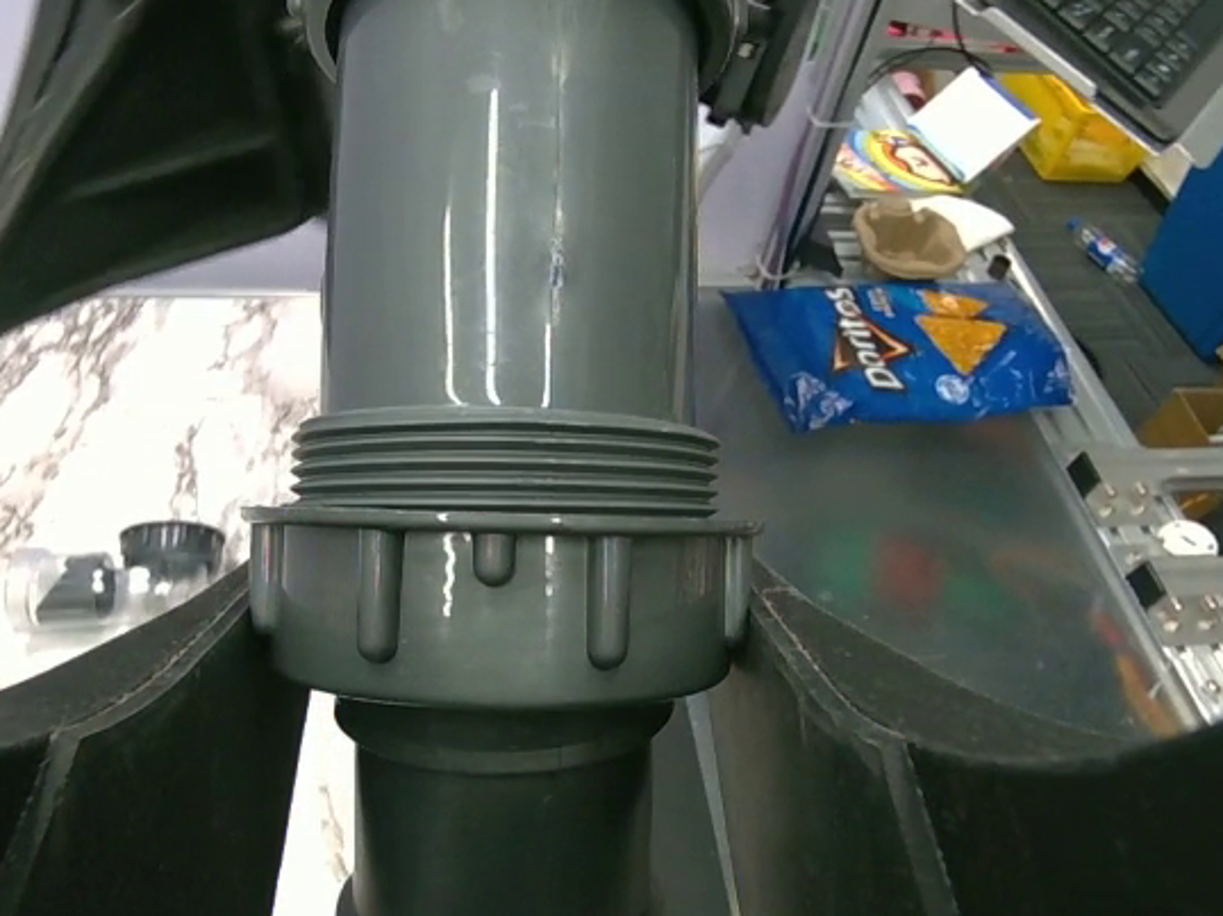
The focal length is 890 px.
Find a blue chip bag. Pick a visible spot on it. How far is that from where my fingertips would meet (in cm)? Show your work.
Where the fingertips would meet: at (511, 557), depth ≈ 14.9 cm
Blue chip bag: at (878, 353), depth ≈ 80.6 cm
Ahead = object depth − fingertip depth = 80.6 − 14.9 = 65.7 cm
Right of the fingertips ≈ 30.5 cm
Down from the fingertips ≈ -10.2 cm
Total distance = √(ahead² + right² + down²) = √(65.7² + 30.5² + (-10.2)²) = 73.1 cm
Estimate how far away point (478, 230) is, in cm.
10.4
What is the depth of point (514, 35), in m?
0.11
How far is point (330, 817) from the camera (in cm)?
54.6
